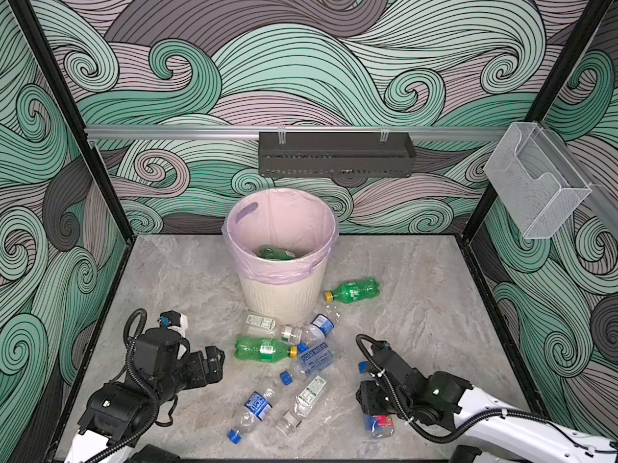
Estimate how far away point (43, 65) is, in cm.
82.1
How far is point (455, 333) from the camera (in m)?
0.995
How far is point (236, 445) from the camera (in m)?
0.802
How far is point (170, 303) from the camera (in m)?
1.066
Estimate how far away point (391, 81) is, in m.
0.885
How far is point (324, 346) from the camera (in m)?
0.906
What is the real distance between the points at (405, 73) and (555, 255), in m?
0.583
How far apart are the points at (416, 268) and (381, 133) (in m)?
0.444
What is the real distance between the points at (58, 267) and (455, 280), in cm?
113.4
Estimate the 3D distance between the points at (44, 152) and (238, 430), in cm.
79.8
